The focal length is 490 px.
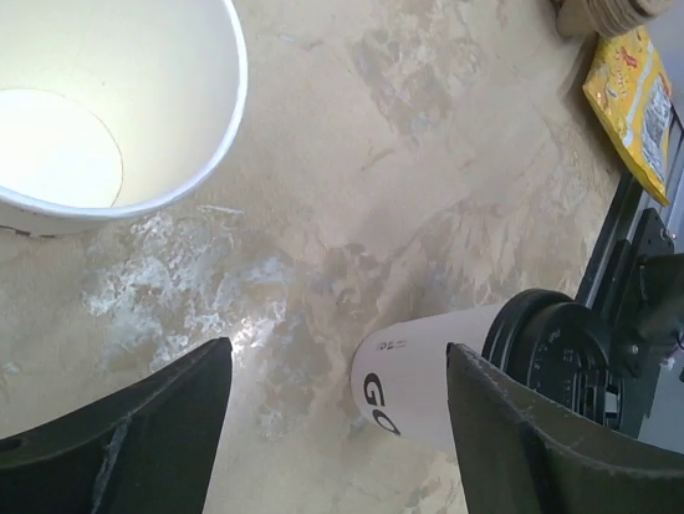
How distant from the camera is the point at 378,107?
32.7 cm

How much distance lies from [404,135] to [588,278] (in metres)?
0.26

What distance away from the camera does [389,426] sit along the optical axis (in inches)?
10.28

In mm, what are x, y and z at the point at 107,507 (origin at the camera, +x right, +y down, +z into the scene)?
(-37, 39, 76)

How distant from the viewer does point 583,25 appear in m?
0.47

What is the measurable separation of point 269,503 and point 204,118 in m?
0.19

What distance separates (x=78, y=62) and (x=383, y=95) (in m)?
0.20

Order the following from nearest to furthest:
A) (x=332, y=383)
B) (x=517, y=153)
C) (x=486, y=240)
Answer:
(x=332, y=383) → (x=486, y=240) → (x=517, y=153)

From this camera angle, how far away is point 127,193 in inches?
8.53

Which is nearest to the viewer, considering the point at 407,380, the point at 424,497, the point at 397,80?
the point at 407,380

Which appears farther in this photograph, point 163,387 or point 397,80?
point 397,80

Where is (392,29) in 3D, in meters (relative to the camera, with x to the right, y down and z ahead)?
(0.036, -0.161, 0.346)

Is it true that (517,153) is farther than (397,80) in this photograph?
Yes

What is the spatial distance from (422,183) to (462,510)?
0.743 feet

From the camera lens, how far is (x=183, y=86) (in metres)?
0.16

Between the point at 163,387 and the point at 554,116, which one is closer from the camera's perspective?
the point at 163,387

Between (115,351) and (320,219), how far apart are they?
129 mm

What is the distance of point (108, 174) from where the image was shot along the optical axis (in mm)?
220

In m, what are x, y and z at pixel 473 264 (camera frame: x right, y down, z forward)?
(0.099, 0.006, 0.361)

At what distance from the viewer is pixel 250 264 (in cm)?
25.6

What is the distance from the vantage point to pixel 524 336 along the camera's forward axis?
19.4cm

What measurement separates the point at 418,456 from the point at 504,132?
272 millimetres

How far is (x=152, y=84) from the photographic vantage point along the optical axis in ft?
0.56
